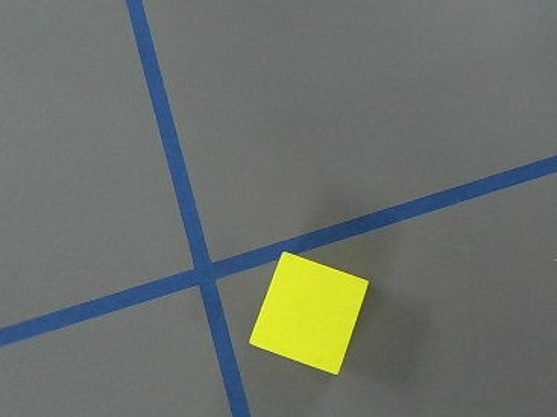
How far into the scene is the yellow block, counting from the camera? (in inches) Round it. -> 15 inches
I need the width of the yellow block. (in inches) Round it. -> 2 inches
